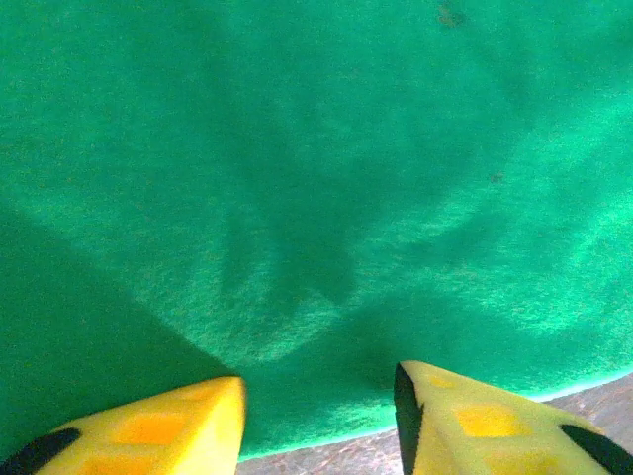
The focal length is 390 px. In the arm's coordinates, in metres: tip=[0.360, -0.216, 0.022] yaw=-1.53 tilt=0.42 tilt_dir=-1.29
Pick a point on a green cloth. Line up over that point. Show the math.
Green cloth: pixel (295, 197)
Going straight down, the gripper lands at: (313, 377)
Gap right in the picture ~ -0.001 m
Gap up in the picture ~ 0.044 m
Picture right, in the arm's axes = (cos(yaw), sin(yaw)) = (cos(-1.53), sin(-1.53)) = (0.041, -0.999)
Picture up, in the arm's axes = (-sin(yaw), cos(yaw)) = (0.999, 0.041)
Move = gap right * picture right + gap up * picture up = -0.001 * (0.041, -0.999) + 0.044 * (0.999, 0.041) = (0.044, 0.003) m
Goal = tip + move = (0.360, -0.216) + (0.044, 0.003) = (0.404, -0.213) m
Distance to move = sqrt(0.044**2 + 0.003**2) = 0.044 m
Lined up to begin with (within 0.02 m)? 0.044 >= 0.02, so no
